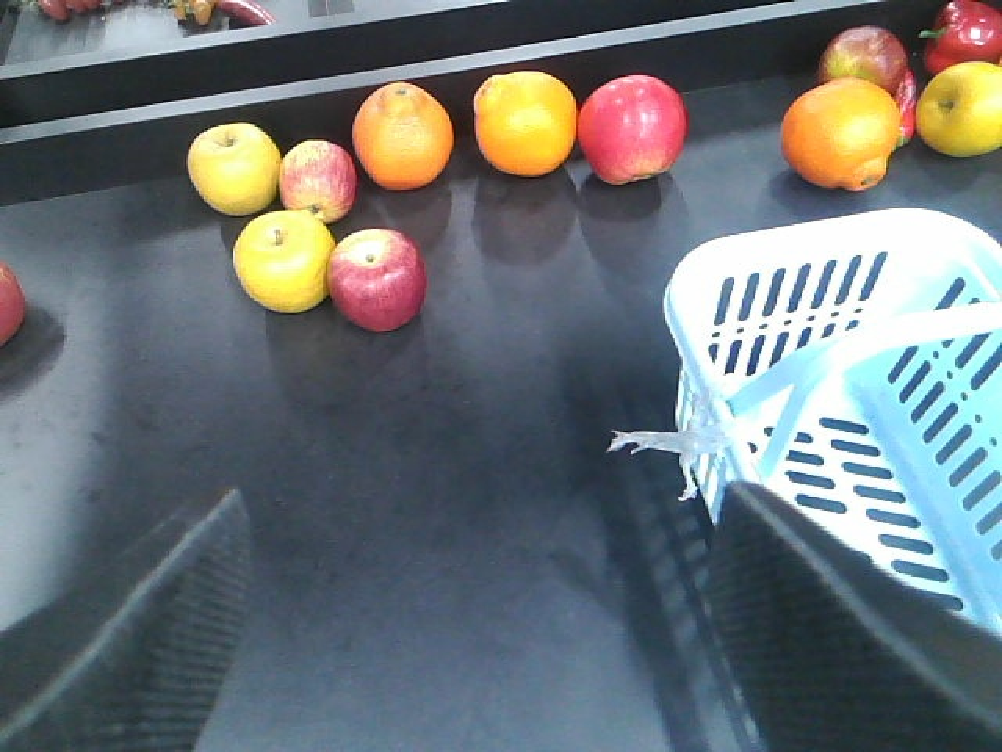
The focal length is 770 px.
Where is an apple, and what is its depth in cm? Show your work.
Pixel: (378, 281)
Endpoints: (377, 229), (377, 331)
Size in pixels = 331 - 229 = 102 px
True size ≈ 7.9 cm
Distance from the camera = focal length * true size / size in pixels = 770 * 7.9 / 102 = 59.6 cm
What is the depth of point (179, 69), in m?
0.791
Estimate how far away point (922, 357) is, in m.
0.507
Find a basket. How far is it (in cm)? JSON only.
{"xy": [839, 340], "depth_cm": 31.2}
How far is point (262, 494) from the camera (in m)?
0.546
